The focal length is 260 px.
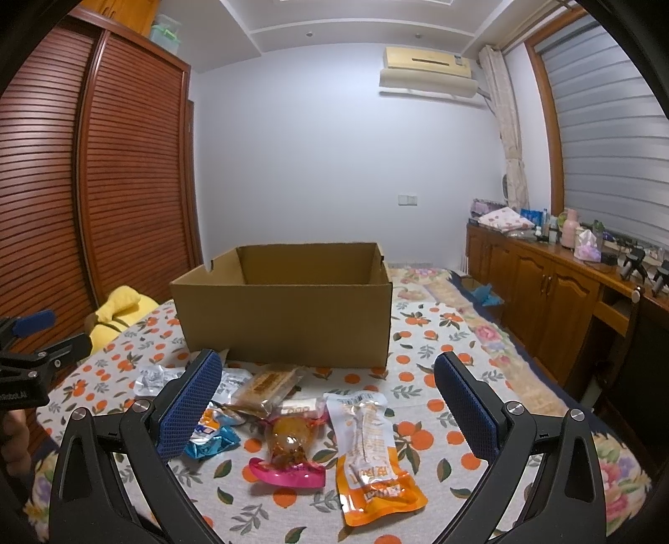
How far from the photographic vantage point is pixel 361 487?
0.155 metres

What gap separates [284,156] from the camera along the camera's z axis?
2.019 m

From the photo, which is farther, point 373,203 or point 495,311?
point 373,203

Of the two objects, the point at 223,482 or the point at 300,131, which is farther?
the point at 300,131

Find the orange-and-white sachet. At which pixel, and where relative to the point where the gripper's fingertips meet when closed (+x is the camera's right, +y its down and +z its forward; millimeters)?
(370,451), offset (36, 115, 56)

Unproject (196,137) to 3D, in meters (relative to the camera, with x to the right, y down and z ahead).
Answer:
(-1.267, -1.351, 1.983)

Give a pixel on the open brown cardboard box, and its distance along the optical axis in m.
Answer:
(284, 317), 0.310 m

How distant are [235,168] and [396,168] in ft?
4.633

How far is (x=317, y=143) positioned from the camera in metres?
1.969

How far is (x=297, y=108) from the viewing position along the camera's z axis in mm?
1870

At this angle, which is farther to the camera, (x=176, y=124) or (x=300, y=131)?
(x=300, y=131)

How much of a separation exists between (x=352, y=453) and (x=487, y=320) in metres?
0.971

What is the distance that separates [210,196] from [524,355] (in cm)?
254.2

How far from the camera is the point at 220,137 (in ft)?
6.501

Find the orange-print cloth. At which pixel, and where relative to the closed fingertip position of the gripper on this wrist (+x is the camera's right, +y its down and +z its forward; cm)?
(422,401), offset (10.8, 10.6, 12.8)

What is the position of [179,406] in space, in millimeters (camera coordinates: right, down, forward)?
(-48, 42, 65)

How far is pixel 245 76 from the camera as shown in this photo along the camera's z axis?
5.833 ft

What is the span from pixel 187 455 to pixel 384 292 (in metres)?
0.279

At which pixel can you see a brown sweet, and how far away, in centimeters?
[290,448], 17.9 centimeters

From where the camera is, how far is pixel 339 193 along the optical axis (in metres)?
2.097

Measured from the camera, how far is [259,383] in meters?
0.274
